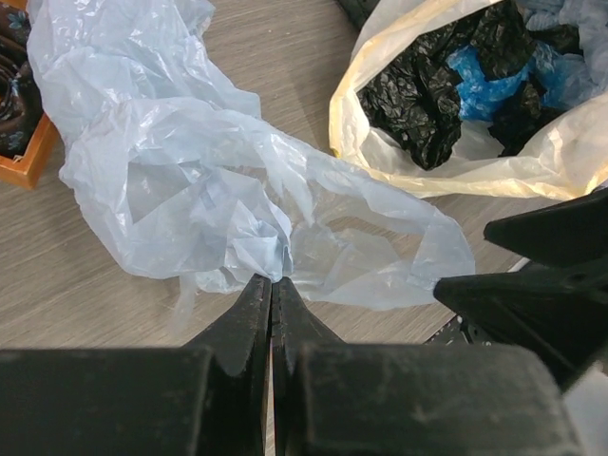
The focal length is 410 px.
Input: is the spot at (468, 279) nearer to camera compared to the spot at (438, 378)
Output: No
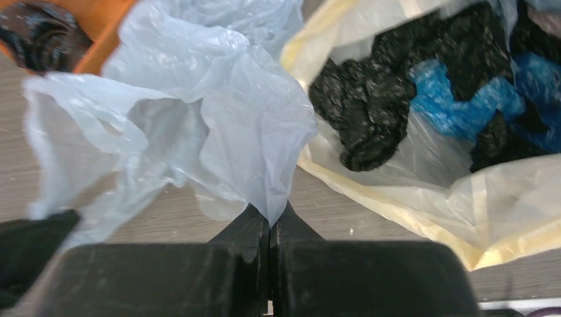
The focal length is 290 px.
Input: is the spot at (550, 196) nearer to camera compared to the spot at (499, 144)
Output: Yes
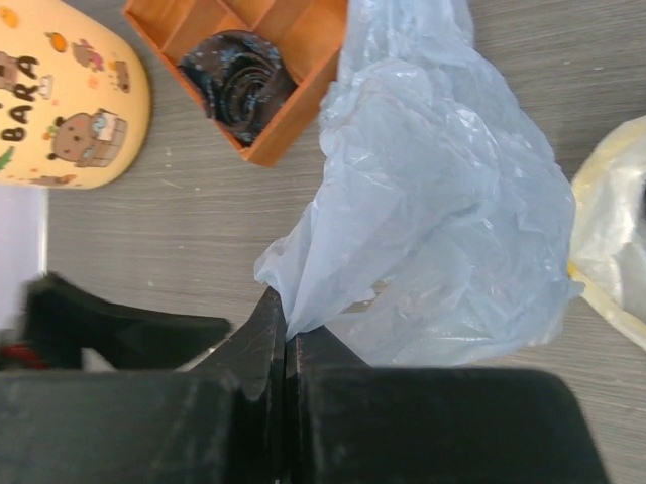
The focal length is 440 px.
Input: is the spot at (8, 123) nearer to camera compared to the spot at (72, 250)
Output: Yes
